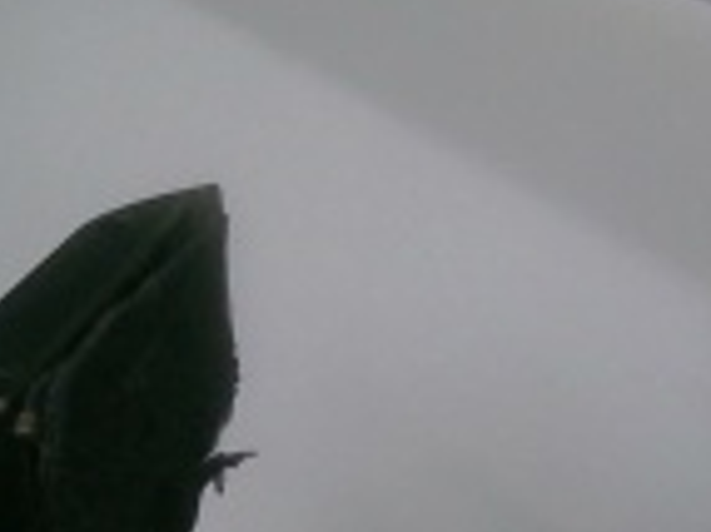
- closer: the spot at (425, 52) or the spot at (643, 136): spot at (643, 136)
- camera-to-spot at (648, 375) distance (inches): 7.8
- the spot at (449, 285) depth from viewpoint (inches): 8.9
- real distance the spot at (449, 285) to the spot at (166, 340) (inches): 5.7
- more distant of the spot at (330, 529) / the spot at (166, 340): spot at (330, 529)
